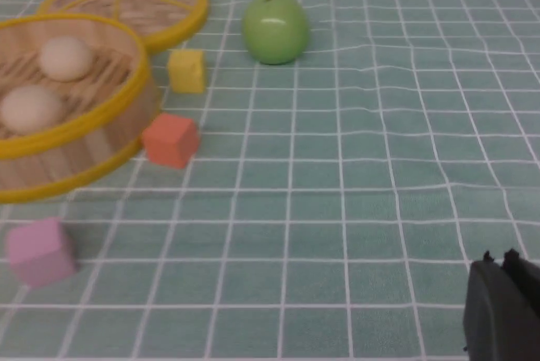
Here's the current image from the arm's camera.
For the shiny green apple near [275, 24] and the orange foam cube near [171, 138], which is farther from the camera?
shiny green apple

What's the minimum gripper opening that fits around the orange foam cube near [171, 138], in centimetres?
5.3

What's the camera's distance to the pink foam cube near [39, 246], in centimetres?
34.4

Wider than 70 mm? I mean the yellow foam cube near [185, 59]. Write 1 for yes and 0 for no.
0

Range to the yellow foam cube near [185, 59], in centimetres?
53.7

